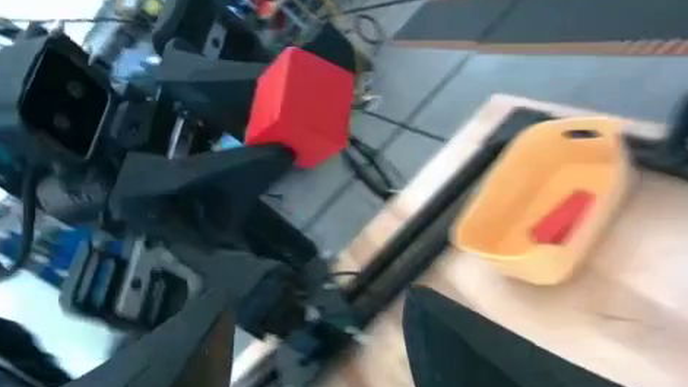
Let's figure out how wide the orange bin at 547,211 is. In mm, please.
~161 mm
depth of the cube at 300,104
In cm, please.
~16.8 cm
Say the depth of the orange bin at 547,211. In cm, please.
~46.8 cm
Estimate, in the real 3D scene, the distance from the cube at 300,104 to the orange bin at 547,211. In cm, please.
~39.9 cm
